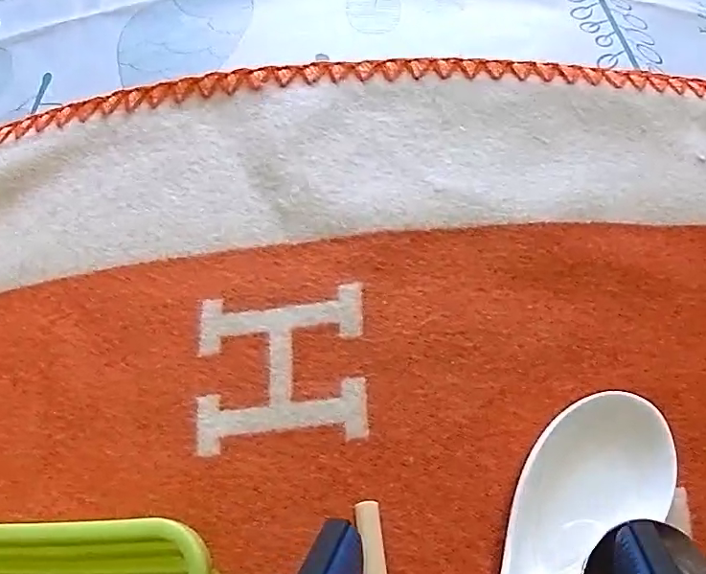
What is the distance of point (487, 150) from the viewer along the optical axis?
189 millimetres

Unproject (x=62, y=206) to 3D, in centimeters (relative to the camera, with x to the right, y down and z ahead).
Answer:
(-9.9, -3.0, 18.2)

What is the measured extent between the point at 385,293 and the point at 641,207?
92 millimetres

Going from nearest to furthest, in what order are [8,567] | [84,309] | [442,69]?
1. [8,567]
2. [84,309]
3. [442,69]

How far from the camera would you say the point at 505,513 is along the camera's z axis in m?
0.137

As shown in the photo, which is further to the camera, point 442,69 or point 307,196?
point 442,69

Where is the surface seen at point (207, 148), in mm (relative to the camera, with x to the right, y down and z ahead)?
(-49, -47, 190)

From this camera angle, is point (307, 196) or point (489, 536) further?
point (307, 196)

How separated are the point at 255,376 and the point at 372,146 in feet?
0.272

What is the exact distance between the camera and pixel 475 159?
187 millimetres

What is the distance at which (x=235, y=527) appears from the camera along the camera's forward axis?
0.449ft

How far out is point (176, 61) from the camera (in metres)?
0.213

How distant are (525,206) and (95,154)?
0.147m

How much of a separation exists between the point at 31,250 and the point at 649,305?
0.198m

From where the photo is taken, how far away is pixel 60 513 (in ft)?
0.453

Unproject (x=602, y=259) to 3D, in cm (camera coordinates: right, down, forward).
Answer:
(7.5, -1.0, 17.0)

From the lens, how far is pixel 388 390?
0.152 m

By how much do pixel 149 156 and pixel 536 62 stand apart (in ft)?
0.470

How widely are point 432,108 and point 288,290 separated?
0.271 ft

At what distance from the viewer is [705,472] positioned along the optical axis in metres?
0.139

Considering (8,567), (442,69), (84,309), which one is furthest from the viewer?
(442,69)

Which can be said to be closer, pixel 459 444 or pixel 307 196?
pixel 459 444

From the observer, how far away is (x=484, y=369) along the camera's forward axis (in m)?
0.154
